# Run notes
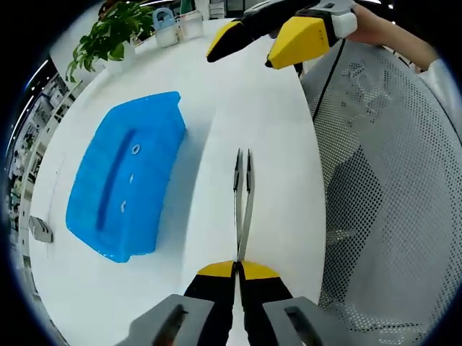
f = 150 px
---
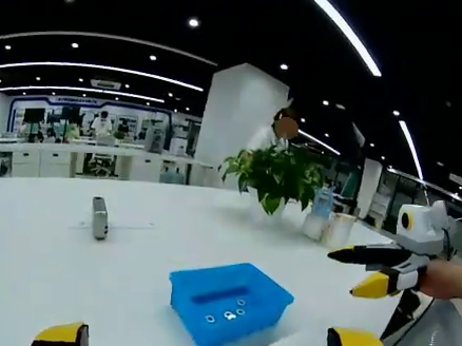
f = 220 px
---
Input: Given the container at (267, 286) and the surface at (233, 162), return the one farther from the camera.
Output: surface at (233, 162)
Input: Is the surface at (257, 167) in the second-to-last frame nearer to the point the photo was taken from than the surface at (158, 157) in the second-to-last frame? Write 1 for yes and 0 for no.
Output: 0
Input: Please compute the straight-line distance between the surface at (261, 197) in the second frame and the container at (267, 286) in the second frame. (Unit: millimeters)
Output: 457
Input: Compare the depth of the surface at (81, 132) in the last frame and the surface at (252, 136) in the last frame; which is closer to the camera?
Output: surface at (252, 136) in the last frame
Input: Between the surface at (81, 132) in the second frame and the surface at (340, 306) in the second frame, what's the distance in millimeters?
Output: 5626
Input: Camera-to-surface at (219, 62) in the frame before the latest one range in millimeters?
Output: 240
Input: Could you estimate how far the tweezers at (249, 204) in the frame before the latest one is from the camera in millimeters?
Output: 138
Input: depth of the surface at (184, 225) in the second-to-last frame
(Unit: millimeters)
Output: 132
